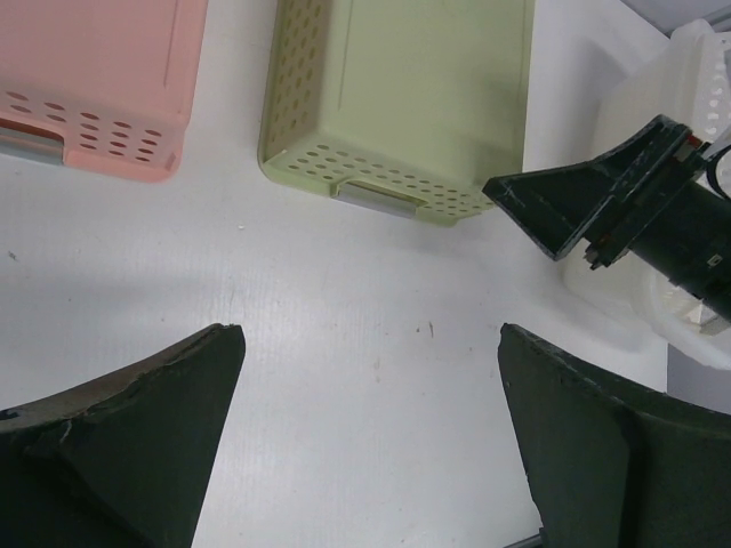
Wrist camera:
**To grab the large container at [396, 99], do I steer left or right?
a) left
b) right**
b

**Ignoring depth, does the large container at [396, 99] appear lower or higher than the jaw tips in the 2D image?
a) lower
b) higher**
b

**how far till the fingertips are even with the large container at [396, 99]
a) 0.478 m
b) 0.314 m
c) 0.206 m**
c

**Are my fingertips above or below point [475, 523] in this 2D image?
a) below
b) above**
b

